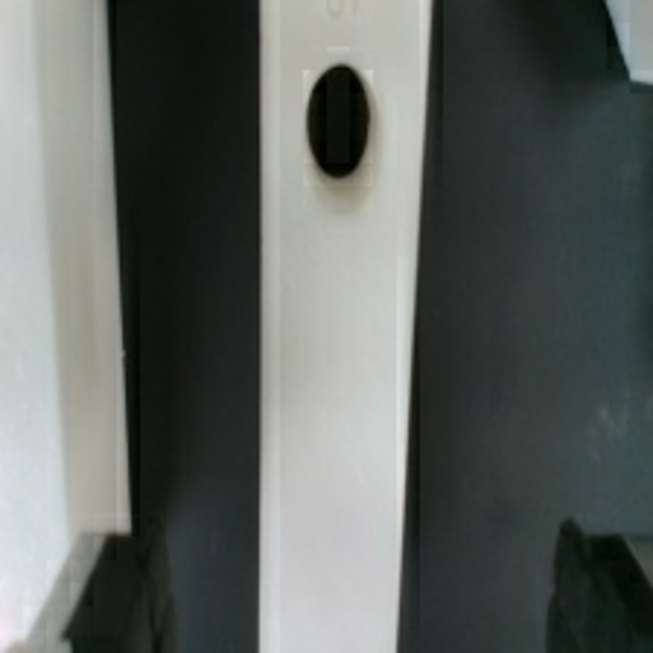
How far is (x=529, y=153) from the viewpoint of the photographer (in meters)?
0.117

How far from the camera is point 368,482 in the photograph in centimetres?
9.9

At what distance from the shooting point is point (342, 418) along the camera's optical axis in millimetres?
96

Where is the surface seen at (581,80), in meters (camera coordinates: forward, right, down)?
(0.114, 0.062, -0.034)

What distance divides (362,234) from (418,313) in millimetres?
39

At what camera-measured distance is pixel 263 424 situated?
126mm

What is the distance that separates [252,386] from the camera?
124mm

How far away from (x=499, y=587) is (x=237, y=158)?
0.101 m

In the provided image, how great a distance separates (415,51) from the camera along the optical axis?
84 millimetres

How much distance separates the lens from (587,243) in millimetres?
120

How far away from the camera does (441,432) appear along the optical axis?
0.128m

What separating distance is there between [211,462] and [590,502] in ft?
0.352

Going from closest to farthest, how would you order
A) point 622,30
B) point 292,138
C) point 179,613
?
point 292,138 → point 622,30 → point 179,613

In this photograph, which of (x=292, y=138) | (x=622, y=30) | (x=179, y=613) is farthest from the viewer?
(x=179, y=613)

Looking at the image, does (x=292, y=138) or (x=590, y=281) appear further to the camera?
(x=590, y=281)

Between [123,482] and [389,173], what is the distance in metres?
0.085

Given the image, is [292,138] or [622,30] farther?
[622,30]

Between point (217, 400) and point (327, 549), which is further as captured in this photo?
point (217, 400)

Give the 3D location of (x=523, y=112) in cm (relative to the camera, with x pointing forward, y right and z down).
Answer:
(11.5, 4.8, -2.9)

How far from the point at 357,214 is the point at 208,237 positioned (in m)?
0.047

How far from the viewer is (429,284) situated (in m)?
0.122

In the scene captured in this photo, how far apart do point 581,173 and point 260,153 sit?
8.2 centimetres

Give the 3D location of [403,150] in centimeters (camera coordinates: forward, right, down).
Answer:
(8.7, 1.4, -1.8)
